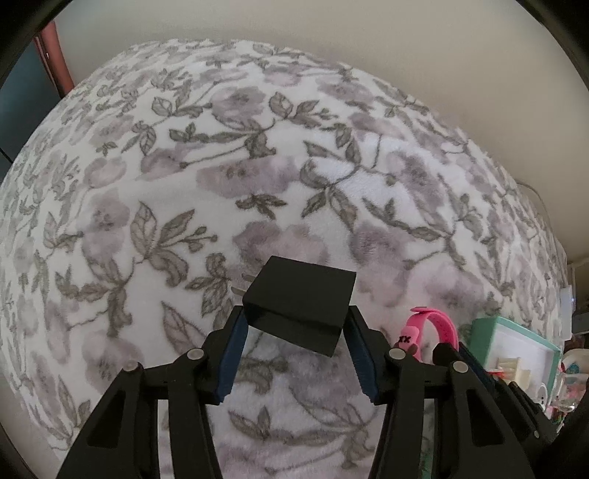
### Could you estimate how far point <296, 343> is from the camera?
4.3 in

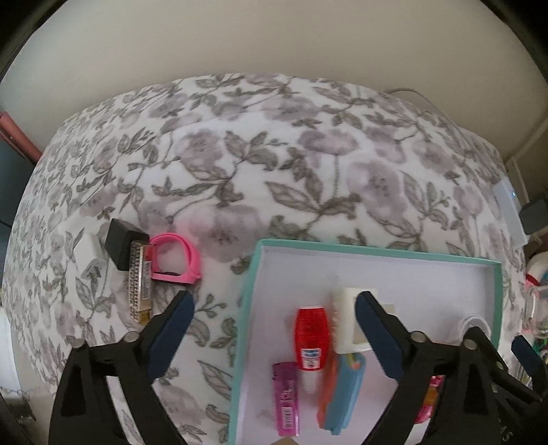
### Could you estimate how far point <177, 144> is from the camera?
9.3 in

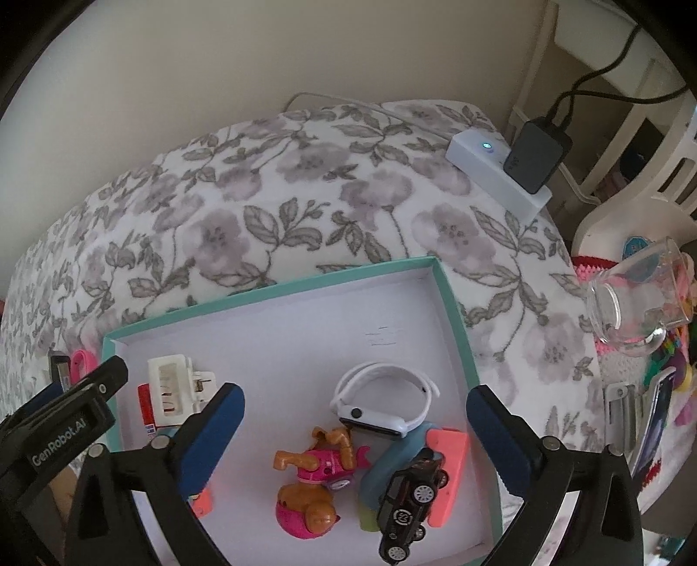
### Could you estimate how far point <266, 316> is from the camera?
7.5 in

